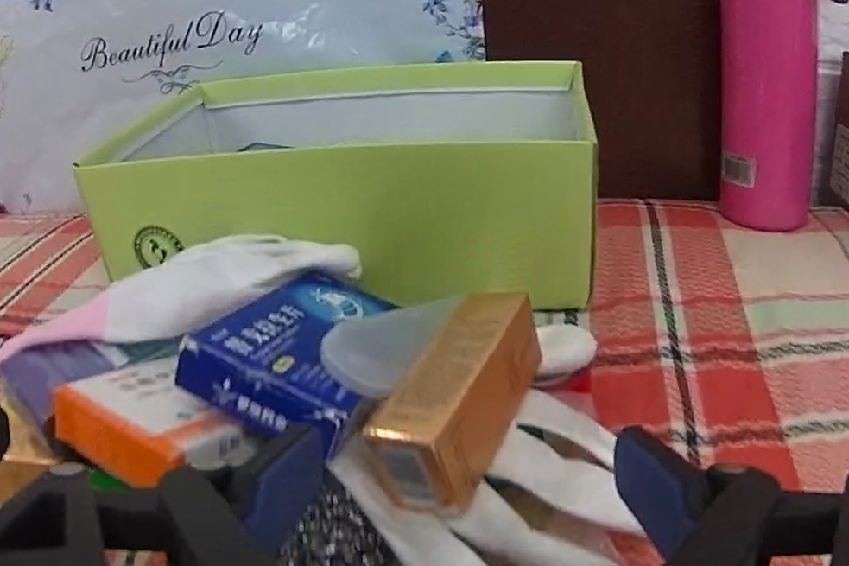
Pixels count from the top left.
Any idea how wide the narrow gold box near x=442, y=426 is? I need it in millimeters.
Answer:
Around 38mm.
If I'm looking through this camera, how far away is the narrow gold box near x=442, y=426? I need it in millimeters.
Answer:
Around 173mm.
